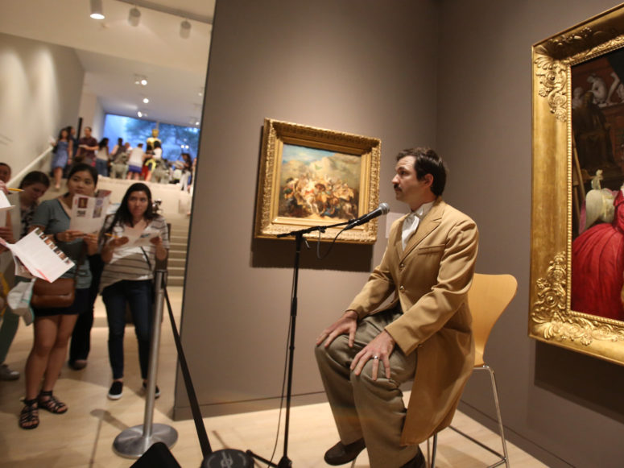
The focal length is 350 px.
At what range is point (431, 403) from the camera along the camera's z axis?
149 centimetres

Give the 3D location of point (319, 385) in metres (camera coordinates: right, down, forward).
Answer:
(0.06, 1.25, 2.90)

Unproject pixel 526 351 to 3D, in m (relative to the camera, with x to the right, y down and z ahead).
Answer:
(1.43, 0.79, 2.31)

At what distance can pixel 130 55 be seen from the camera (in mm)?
6392

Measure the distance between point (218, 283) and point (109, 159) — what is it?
31.4ft

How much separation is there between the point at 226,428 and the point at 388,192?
7.27 feet

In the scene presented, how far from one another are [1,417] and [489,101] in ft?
13.5

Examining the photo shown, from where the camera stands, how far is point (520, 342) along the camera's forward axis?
2.35m

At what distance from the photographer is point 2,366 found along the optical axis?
306cm

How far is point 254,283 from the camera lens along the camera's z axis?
270cm

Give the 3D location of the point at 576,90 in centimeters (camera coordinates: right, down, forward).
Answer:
(161, -87, 209)

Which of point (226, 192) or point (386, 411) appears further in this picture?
point (226, 192)

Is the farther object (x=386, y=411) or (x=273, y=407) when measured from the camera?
(x=273, y=407)

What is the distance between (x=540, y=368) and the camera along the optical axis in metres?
2.21

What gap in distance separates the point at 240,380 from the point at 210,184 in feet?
4.85

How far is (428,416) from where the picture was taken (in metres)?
1.47

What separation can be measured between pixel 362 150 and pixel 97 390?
9.59 ft

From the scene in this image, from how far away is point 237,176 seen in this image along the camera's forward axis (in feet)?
8.74

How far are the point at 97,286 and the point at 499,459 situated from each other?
10.8 ft

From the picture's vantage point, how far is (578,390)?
198 centimetres

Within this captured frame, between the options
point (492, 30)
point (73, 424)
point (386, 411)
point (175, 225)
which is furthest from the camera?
point (175, 225)

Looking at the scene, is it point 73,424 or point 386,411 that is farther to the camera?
point 73,424

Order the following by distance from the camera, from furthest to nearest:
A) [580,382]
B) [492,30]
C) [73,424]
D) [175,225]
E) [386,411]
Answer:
[175,225], [492,30], [73,424], [580,382], [386,411]
